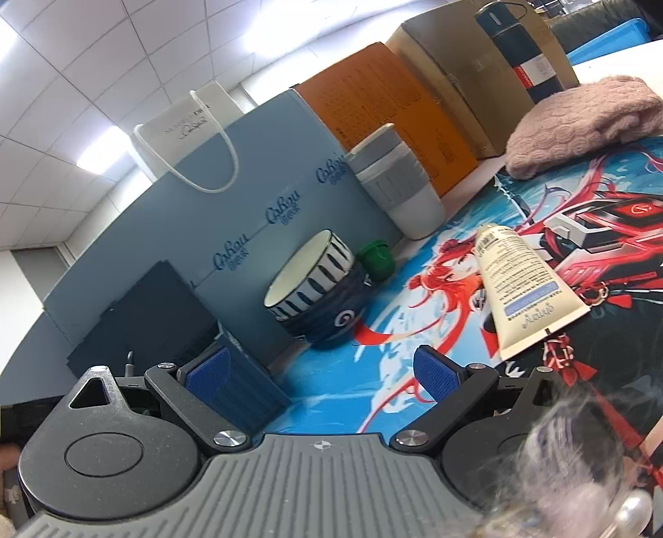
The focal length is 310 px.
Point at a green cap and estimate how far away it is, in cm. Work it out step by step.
Pixel: (377, 258)
Edge pixels: (367, 244), (389, 277)
Size in the image = √((389 - 367)² + (277 - 244)²) = 40 px
Real size ≈ 4.6 cm
Depth = focal length · real size / size in the image = 310 · 4.6 / 40 = 35.6 cm
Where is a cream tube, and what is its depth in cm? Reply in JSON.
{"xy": [514, 285], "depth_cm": 16.4}
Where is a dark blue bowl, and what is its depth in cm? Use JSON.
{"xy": [331, 318], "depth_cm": 29.4}
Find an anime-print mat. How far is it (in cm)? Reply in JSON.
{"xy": [373, 372], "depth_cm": 23.2}
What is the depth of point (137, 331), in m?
0.320
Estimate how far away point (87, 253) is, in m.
0.308
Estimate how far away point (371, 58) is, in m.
0.417
